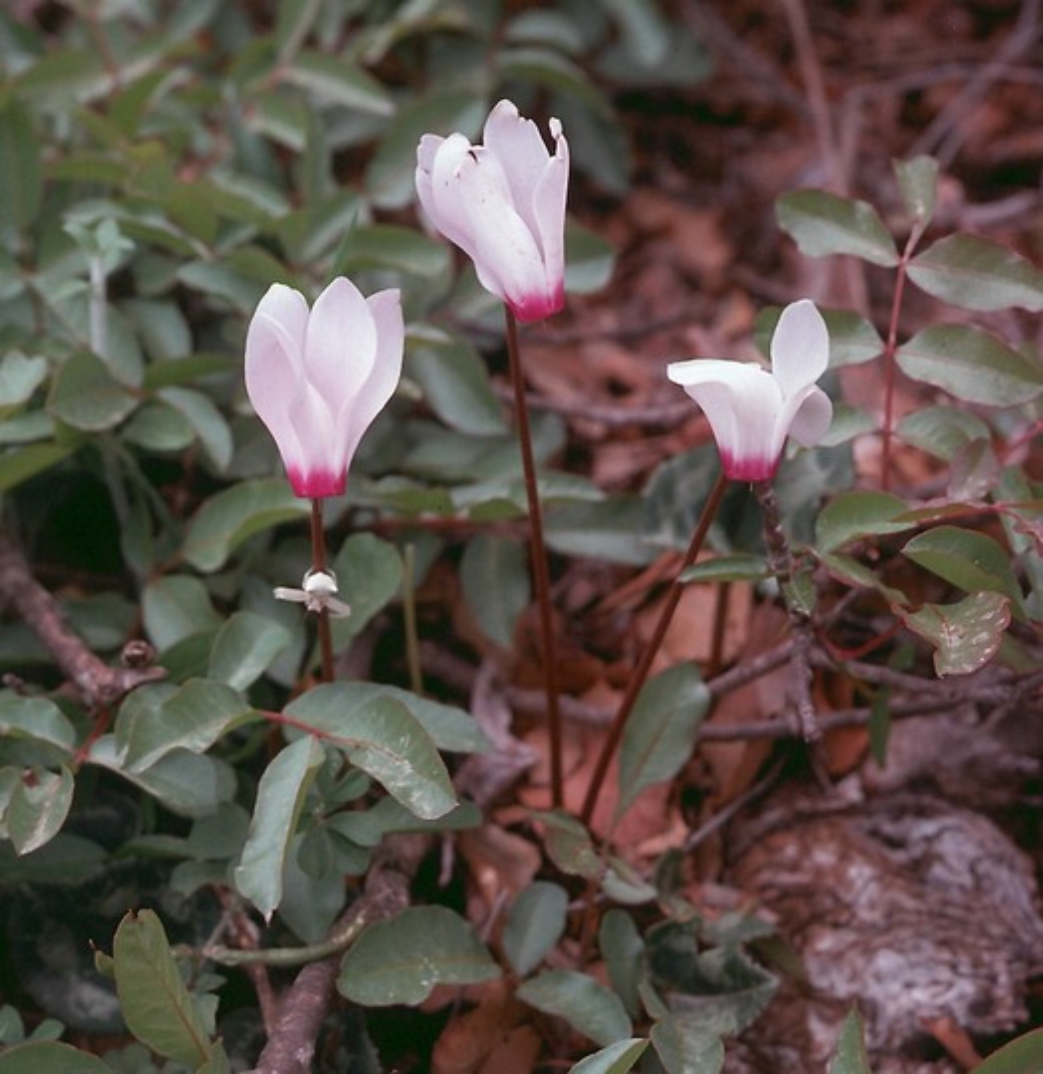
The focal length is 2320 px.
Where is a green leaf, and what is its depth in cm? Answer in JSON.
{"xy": [420, 709], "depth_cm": 46.7}
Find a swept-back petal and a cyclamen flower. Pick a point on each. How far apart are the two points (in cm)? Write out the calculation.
Swept-back petal: at (277, 362), depth ≈ 41.8 cm
Cyclamen flower: at (502, 207), depth ≈ 42.8 cm
Offset in the image plane ≈ 5.0 cm
Depth offset = 42.8 − 41.8 = 1.0 cm
Total distance = √(offset in the image plane² + depth offset²) = √(5.0² + 1.0²) = 5.1 cm
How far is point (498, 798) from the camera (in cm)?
52.1
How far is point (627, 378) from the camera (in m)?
0.646
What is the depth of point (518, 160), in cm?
43.5
